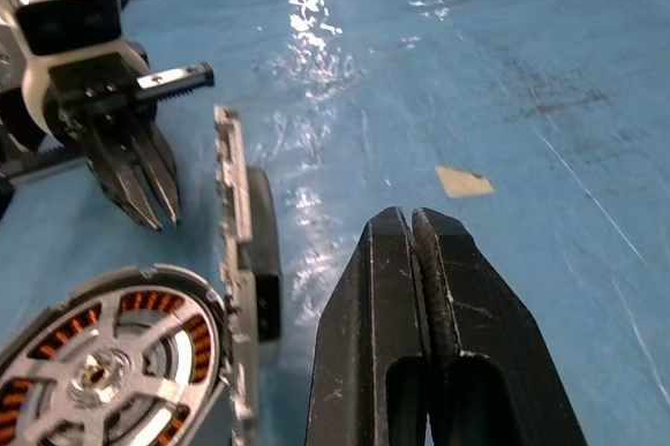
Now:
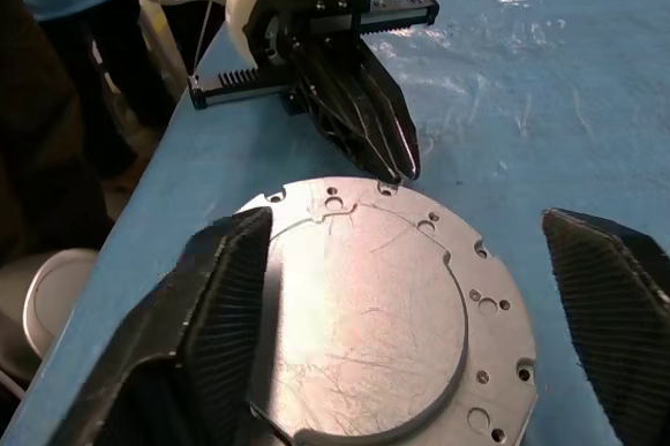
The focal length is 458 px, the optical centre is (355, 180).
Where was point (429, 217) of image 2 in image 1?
moved
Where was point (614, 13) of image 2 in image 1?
[414, 37]
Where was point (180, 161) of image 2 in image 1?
[17, 234]
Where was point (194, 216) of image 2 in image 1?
[24, 283]
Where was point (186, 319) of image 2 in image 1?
on the gripper
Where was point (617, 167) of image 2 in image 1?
[384, 181]
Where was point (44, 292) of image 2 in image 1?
out of view
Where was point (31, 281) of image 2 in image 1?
out of view
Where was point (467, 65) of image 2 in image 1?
[280, 104]
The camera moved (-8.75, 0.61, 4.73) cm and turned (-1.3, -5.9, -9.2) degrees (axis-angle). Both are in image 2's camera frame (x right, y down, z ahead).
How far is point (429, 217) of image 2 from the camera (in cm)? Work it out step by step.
In image 1: it moved, so can't triangulate
Depth by eye ≈ 11.6 cm
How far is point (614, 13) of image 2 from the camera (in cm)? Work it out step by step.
In image 1: (414, 37)
Lens distortion: small
With the camera's turn undone = (414, 37) rotated by (1.3, 5.9, 9.2) degrees = (487, 38)
Parallax in x = 487 - 614 = -127 px
Pixels from centre = 487 - 355 = 132 px
Depth = (focal length × move right - pixels from centre × move ahead) / parallax = (458 × (-8.75) - 132 × 4.73) / (-127) = (-4007.5 - 624.36) / (-127) = -4631.86 / (-127) = 36.5 cm
